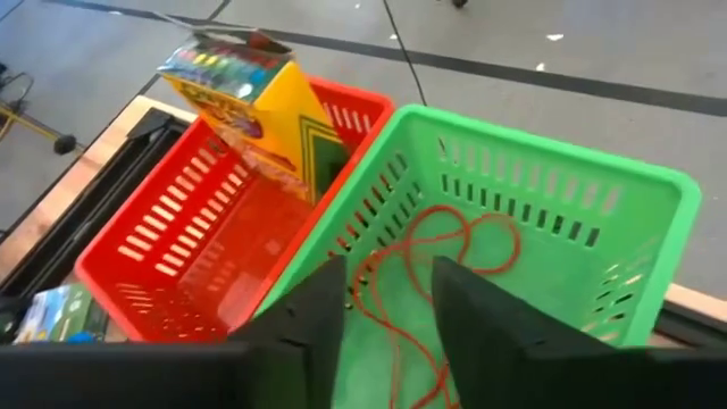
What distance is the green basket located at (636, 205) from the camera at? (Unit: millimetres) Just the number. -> 127
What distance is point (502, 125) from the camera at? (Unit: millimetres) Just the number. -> 1377
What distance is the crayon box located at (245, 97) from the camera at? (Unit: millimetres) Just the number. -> 139
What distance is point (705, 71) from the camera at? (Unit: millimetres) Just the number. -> 1232
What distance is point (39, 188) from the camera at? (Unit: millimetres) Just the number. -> 2174
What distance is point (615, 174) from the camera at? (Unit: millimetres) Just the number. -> 125
